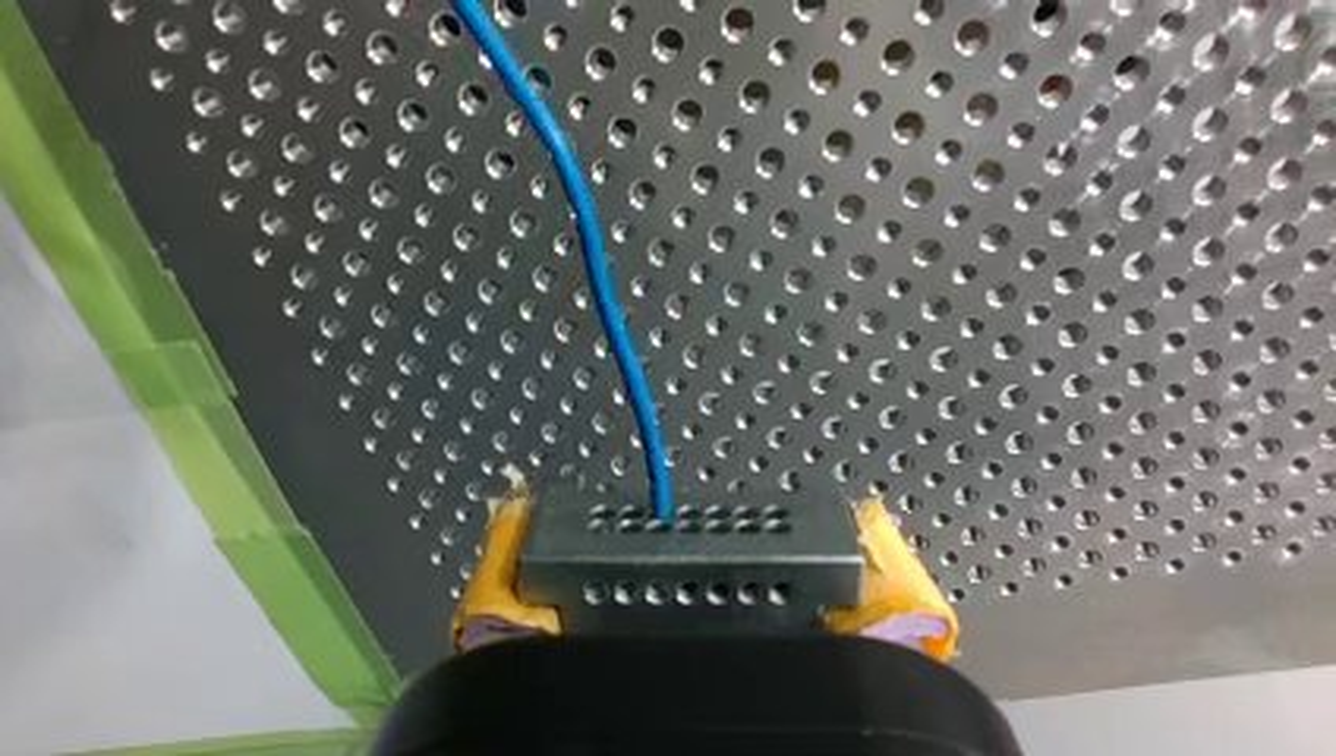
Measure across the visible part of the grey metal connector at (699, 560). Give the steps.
Physical span ~ 4.0 cm
Opposite edges: (521, 560), (861, 560)
Apparent span = 861 - 521 = 340 px
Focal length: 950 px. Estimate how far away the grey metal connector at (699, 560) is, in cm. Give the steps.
Depth = focal length * physical span / apparent span = 950 * 4.0 / 340 = 11.2 cm
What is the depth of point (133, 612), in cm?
43.5
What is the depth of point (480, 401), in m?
0.346
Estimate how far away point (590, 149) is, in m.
0.286
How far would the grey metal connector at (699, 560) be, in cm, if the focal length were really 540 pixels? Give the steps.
Depth = focal length * physical span / apparent span = 540 * 4.0 / 340 = 6.4 cm
